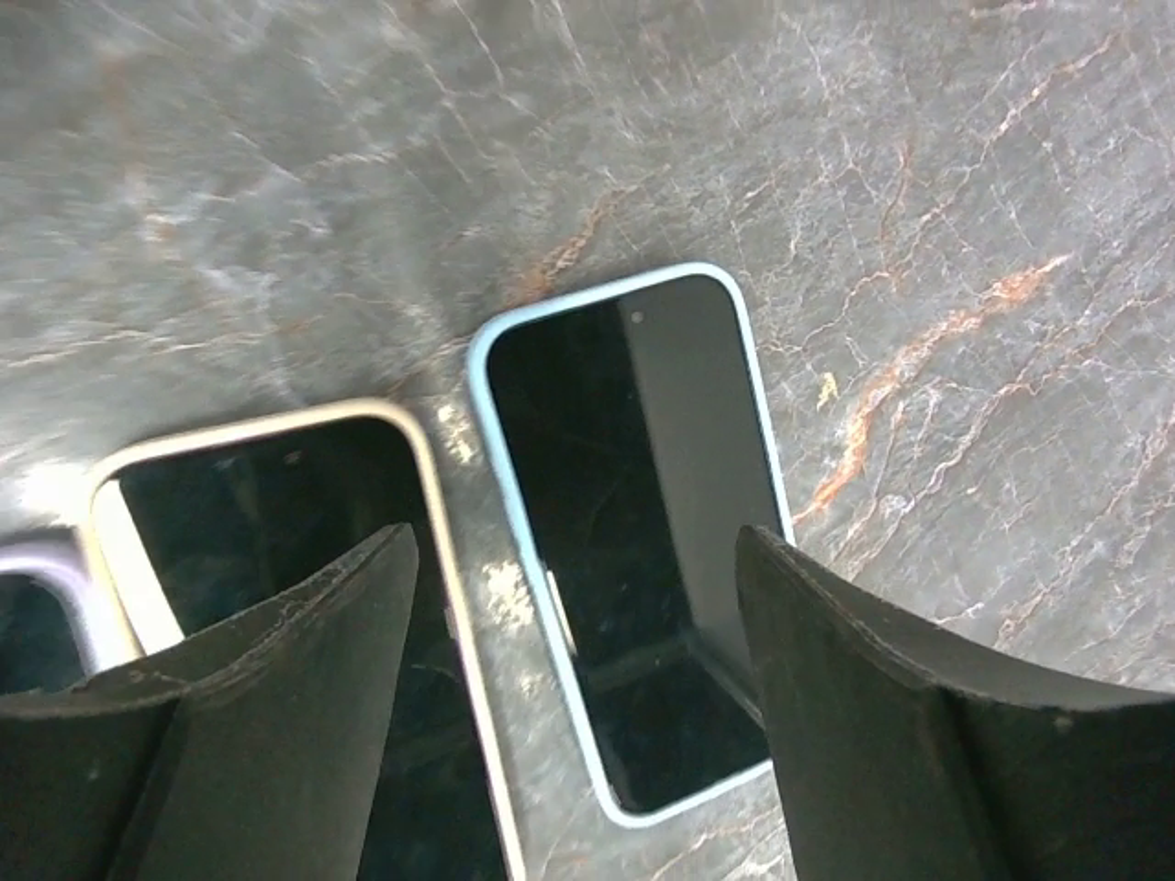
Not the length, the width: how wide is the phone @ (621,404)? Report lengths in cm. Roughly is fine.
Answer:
8
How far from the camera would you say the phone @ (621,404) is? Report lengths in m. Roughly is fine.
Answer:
0.18
